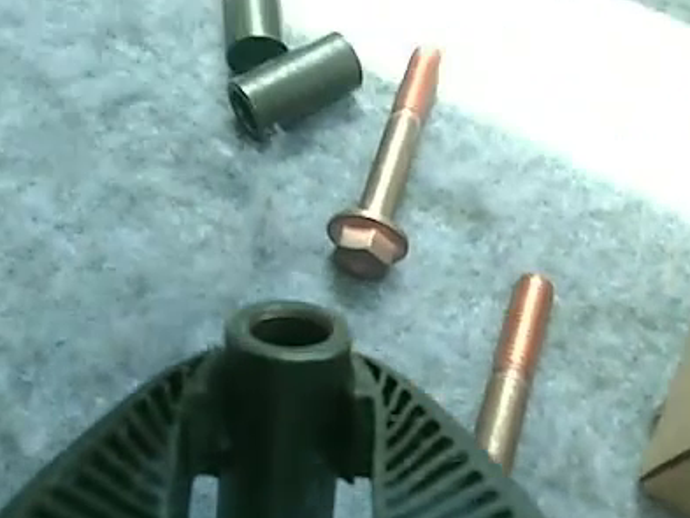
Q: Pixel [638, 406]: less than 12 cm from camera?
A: no
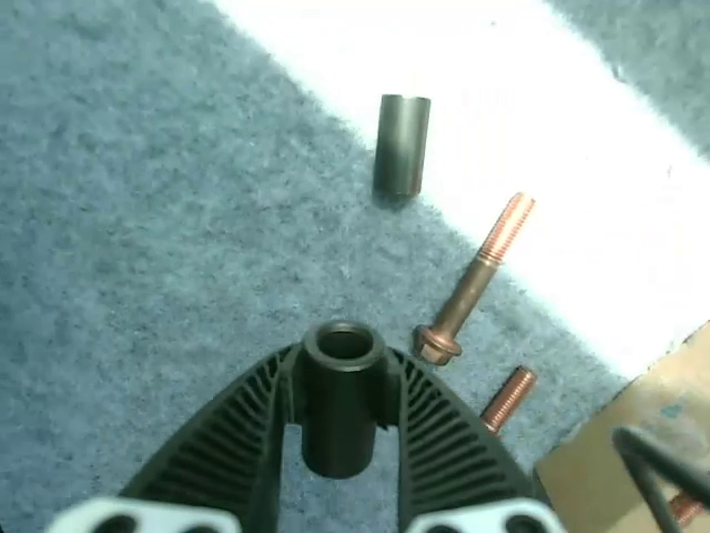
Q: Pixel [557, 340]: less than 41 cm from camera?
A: yes
